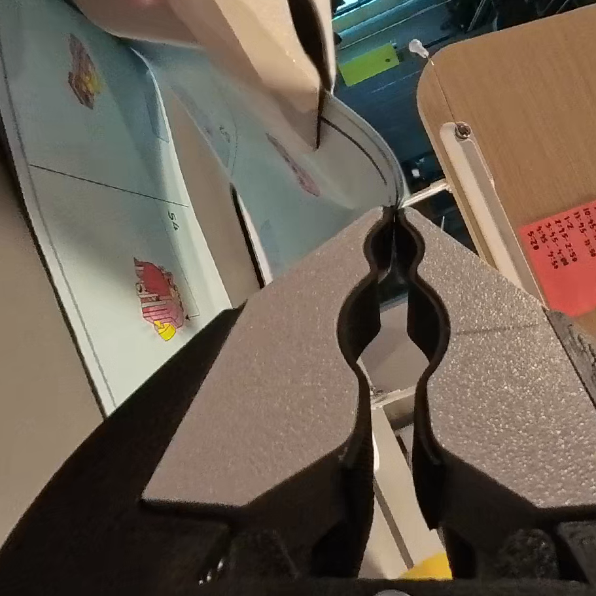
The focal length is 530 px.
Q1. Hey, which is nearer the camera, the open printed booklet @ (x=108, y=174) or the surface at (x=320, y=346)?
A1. The surface at (x=320, y=346), I think.

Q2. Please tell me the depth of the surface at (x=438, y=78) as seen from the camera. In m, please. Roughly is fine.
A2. 0.38 meters from the camera.

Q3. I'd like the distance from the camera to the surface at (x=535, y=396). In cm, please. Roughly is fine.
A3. 7 centimeters, roughly.

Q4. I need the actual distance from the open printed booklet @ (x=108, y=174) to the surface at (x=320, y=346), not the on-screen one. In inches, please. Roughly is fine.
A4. My estimate is 6 inches.

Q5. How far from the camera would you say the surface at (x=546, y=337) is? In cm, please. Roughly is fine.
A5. Somewhere near 8 centimeters.

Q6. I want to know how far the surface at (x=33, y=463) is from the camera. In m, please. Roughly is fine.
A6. 0.14 meters or so.

